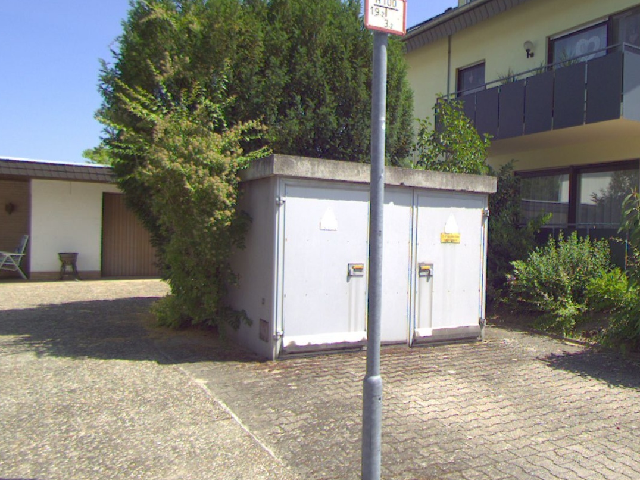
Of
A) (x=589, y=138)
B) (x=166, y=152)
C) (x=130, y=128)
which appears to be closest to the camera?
(x=166, y=152)

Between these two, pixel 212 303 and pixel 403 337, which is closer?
pixel 403 337

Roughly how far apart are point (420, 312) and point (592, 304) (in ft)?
8.86

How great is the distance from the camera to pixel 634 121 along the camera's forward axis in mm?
9734

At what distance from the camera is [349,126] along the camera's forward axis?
812cm

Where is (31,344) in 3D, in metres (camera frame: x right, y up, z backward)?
(-3.22, -1.14, -7.11)

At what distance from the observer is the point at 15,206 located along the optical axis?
16.3 m

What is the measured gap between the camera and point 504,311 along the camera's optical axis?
29.4 ft

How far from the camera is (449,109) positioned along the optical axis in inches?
371

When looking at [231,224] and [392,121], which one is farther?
[392,121]

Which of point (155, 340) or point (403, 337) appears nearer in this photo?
point (403, 337)

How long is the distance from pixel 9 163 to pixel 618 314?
41.7 feet

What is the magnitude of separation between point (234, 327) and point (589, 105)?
263 inches

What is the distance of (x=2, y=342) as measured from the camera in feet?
23.6

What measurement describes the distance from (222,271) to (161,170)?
1.30m

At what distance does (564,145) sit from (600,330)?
5.60 metres

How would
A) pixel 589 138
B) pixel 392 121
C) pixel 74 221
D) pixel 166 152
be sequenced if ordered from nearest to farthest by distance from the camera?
pixel 166 152 < pixel 392 121 < pixel 589 138 < pixel 74 221

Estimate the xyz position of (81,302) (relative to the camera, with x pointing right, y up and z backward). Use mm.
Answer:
(-4042, -1027, -10682)

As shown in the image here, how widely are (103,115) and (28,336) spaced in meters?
2.75

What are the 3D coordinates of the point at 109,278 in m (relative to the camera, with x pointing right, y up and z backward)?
(-5.03, -0.90, -14.99)

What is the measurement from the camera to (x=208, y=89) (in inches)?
301

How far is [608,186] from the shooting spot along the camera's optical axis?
11279mm

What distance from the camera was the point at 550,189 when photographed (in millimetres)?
12552
